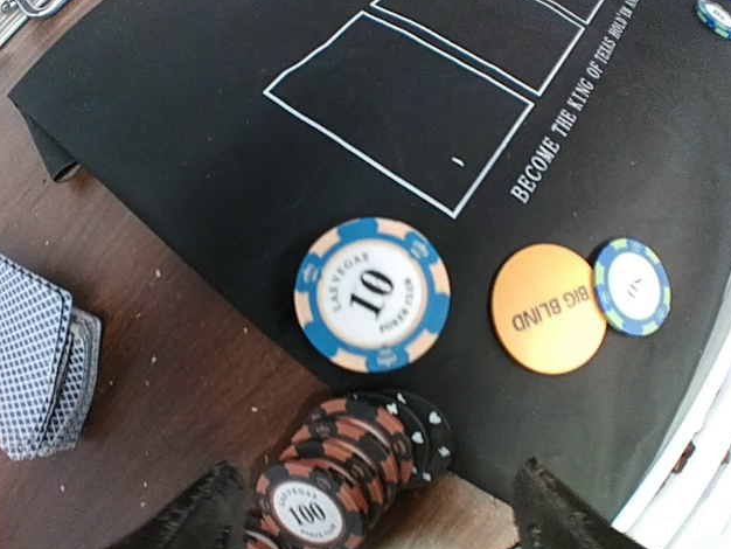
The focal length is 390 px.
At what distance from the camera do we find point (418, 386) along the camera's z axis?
5.11 inches

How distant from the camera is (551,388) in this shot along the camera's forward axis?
0.127 m

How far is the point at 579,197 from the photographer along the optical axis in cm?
14.4

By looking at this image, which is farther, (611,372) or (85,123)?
(85,123)

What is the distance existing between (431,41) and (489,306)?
125 mm

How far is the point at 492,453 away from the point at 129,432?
0.141 metres

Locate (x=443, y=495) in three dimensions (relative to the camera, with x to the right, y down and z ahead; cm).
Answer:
(2.8, 8.1, 12.6)

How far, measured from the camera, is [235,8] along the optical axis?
16.6cm

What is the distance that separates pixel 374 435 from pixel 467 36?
7.02 inches

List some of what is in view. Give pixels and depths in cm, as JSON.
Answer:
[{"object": "brown table", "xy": [166, 389], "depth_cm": 13.6}, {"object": "small blue-green chip", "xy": [632, 284], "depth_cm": 13.1}, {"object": "orange BIG BLIND button", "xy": [548, 307], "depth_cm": 13.2}, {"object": "black mat", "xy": [166, 110], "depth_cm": 15.0}]

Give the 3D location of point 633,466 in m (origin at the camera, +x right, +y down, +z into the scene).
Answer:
(0.103, 0.074, 0.114)

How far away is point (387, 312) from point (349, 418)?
0.043 meters

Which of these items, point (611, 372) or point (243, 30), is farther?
point (243, 30)

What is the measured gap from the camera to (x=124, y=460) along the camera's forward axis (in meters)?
0.130

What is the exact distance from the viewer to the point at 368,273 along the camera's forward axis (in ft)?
0.330

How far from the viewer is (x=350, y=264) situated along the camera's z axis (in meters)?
0.101

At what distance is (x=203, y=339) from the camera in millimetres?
140
